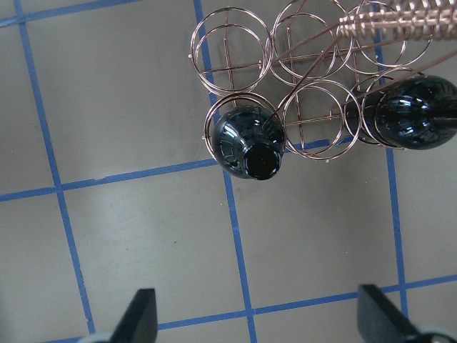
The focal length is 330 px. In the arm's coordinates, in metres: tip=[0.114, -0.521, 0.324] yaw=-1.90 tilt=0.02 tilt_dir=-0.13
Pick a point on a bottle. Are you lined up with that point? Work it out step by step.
Bottle: pixel (248, 142)
Spot straight below the gripper: (239, 194)
Error right in the image ≈ 0.002 m
Error up in the image ≈ 0.072 m
Image right, in the arm's axes = (cos(yaw), sin(yaw)) = (cos(-1.90), sin(-1.90)) = (-0.323, -0.946)
Image up, in the arm's axes = (-sin(yaw), cos(yaw)) = (0.946, -0.323)
Move = error right × image right + error up × image up = 0.002 × (-0.323, -0.946) + 0.072 × (0.946, -0.323) = (0.067, -0.025) m
Goal = tip + move = (0.114, -0.521) + (0.067, -0.025) = (0.181, -0.546) m
Distance to move = √(0.067² + (-0.025)²) = 0.072 m
Lined up (within 0.02 m)? 0.072 ≥ 0.02, so no
